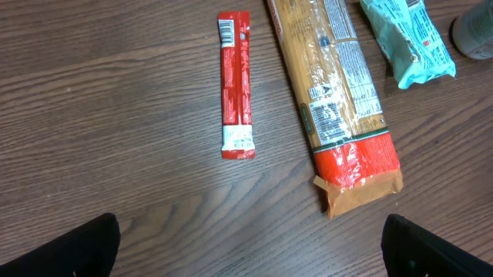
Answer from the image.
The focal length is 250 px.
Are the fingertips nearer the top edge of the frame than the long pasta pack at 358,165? No.
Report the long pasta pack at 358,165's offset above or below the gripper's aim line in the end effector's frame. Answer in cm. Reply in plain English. The up/down offset of the long pasta pack at 358,165 from the tool axis, in the gripper frame, is 6 cm down.
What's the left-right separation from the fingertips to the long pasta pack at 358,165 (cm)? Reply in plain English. I need to move sideways to line up with the long pasta pack at 358,165, and the move is 11 cm to the right.
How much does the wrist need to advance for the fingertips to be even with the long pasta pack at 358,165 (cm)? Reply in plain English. The fingertips would come level with the long pasta pack at 358,165 after a forward move of 14 cm.
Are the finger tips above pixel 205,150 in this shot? No.
